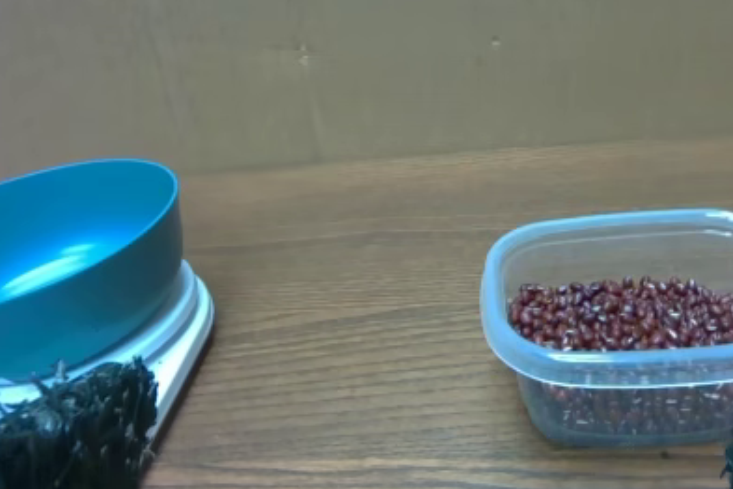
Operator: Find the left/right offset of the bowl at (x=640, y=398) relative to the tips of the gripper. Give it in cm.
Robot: From here, 8.1 cm to the right.
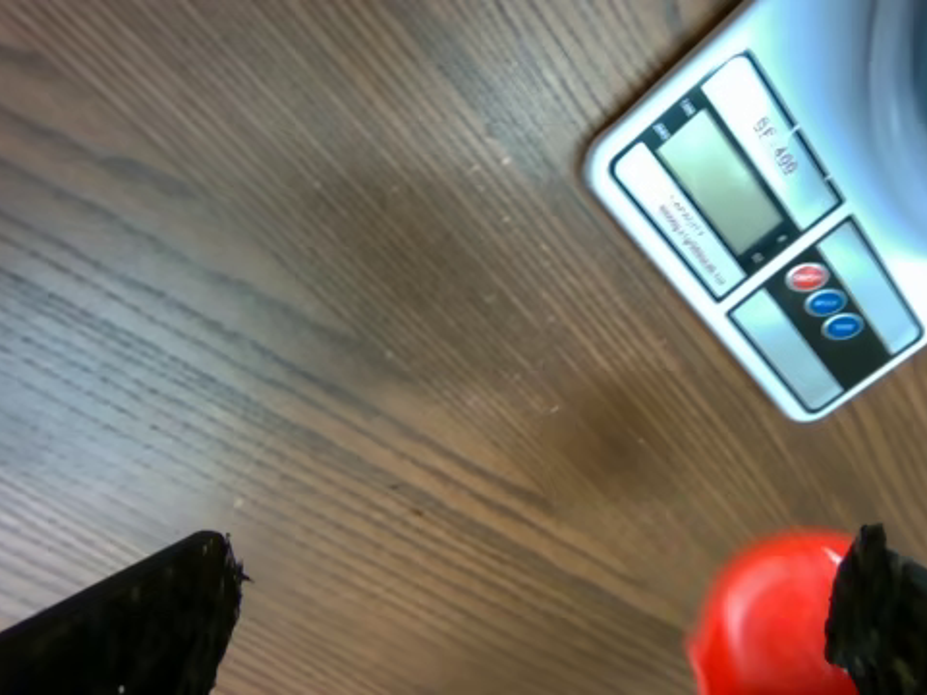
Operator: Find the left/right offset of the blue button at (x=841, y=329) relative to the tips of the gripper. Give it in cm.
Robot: From here, 11.6 cm to the right.
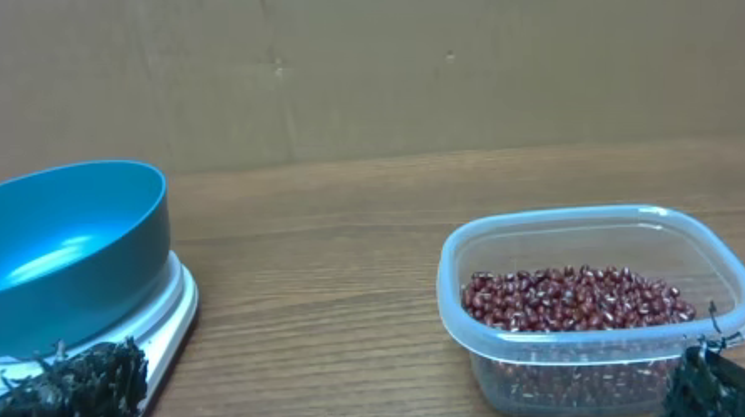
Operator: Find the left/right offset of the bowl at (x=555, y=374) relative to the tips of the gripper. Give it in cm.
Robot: From here, 6.9 cm to the right.
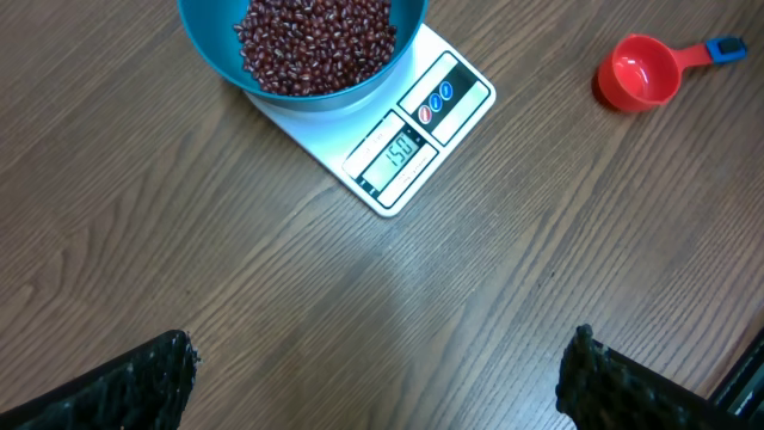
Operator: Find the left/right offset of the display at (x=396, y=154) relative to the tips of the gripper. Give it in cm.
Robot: From here, 1.1 cm to the right.
